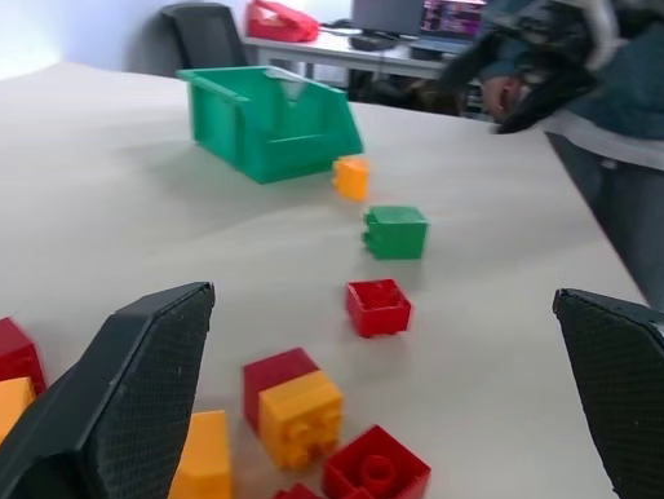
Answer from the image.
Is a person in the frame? yes
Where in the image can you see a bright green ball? I can't spot any bright green ball.
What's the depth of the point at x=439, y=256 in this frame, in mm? Close to 366 mm.
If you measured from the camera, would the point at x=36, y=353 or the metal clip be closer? I can't spot any metal clip.
